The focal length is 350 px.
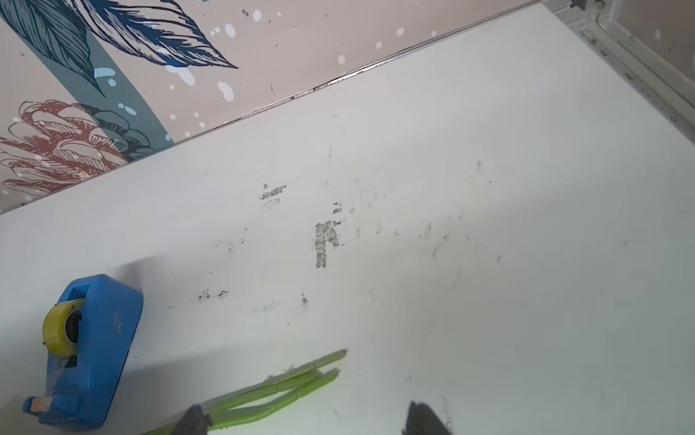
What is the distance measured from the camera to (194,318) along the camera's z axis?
31.4cm

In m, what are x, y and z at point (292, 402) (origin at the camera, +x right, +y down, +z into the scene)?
(-0.041, 0.126, 0.255)

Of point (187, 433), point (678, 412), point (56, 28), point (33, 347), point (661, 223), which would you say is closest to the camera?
point (187, 433)

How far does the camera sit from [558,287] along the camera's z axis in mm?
256

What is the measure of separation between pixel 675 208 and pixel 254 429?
326mm

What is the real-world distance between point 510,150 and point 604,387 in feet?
0.597

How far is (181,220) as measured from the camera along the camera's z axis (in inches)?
15.50

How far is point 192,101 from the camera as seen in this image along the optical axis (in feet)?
1.594

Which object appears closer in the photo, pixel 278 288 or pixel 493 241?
pixel 493 241

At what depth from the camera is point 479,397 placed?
0.231m

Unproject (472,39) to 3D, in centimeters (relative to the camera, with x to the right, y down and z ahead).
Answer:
(14.1, -19.1, 43.0)

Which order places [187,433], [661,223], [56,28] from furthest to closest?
[56,28]
[661,223]
[187,433]

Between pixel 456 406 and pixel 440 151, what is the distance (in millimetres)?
208

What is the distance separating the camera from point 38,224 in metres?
0.471

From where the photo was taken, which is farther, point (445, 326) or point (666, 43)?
point (666, 43)

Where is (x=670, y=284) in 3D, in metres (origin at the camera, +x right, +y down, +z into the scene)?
(0.197, 0.039, 0.242)

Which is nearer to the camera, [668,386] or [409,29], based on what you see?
[668,386]

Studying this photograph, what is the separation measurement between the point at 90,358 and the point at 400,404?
0.838ft

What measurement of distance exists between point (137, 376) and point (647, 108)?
1.575ft

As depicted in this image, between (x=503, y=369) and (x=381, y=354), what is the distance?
0.078m

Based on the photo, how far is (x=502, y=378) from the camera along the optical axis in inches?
9.20

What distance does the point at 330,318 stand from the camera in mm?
283

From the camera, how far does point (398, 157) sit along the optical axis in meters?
0.359
